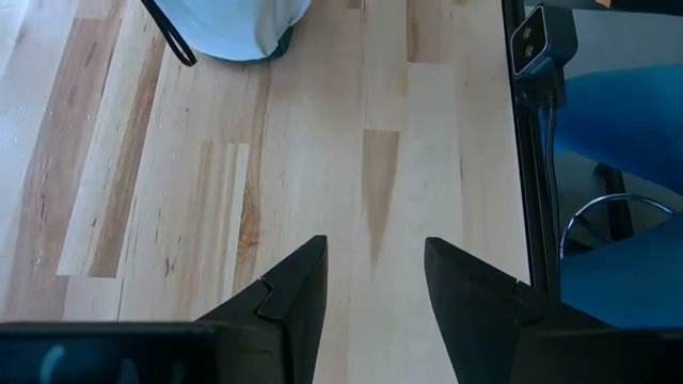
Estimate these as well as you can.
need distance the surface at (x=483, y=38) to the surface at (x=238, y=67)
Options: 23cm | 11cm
23cm

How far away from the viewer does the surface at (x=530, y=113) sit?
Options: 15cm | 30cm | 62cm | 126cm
30cm

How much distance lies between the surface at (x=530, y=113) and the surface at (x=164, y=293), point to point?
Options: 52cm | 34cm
34cm

